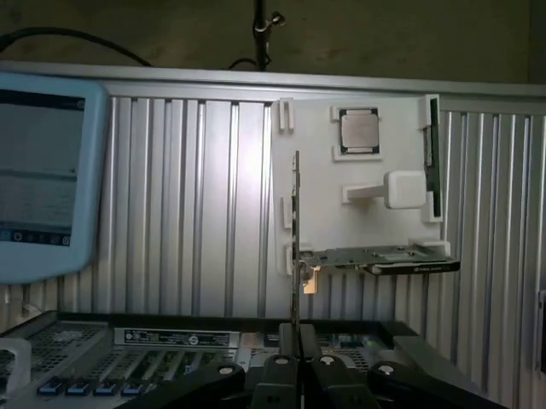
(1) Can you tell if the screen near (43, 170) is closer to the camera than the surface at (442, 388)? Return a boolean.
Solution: False
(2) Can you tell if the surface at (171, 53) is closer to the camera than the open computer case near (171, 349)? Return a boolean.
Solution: False
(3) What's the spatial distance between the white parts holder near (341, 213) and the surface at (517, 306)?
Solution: 0.251m
